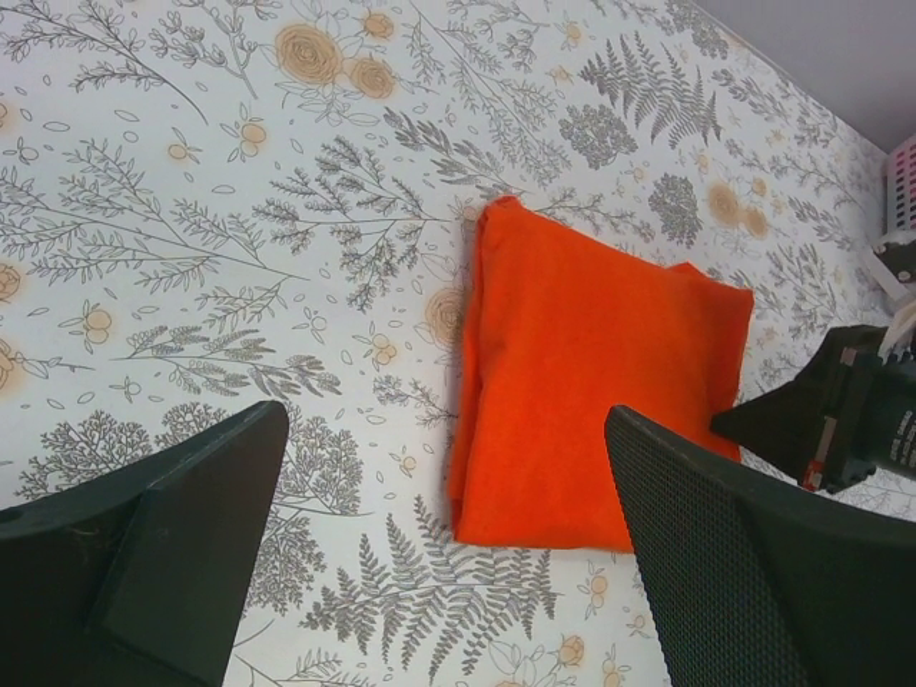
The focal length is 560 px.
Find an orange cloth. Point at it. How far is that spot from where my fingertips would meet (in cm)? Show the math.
Where the fingertips would meet: pixel (441, 416), depth ≈ 14.9 cm
Orange cloth: pixel (580, 328), depth ≈ 36.6 cm
Ahead = object depth - fingertip depth = 36.6 - 14.9 = 21.7 cm
Right of the fingertips ≈ 8.8 cm
Down from the fingertips ≈ -3.1 cm
Total distance = √(ahead² + right² + down²) = √(21.7² + 8.8² + (-3.1)²) = 23.6 cm
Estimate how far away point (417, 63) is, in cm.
36.8
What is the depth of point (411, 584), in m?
0.312
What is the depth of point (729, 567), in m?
0.083
